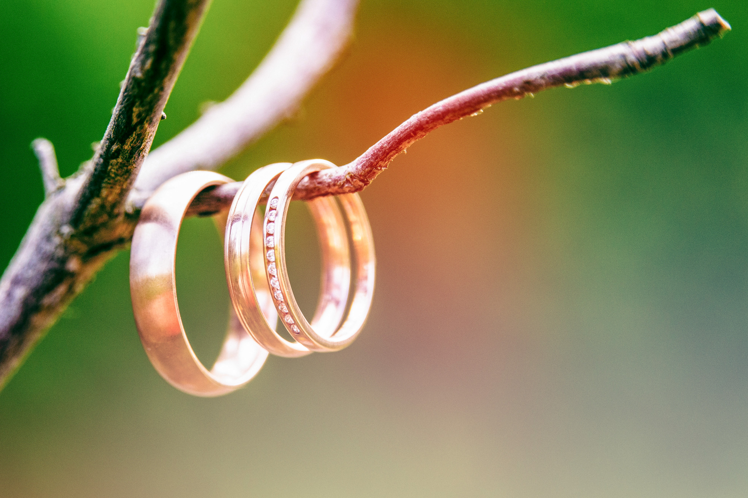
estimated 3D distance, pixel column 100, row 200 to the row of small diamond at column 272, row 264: 1.8 centimeters
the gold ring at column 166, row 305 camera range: 5.2 centimeters
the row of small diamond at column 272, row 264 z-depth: 5.5 centimeters
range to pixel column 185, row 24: 4.2 centimeters
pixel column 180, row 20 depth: 4.1 centimeters
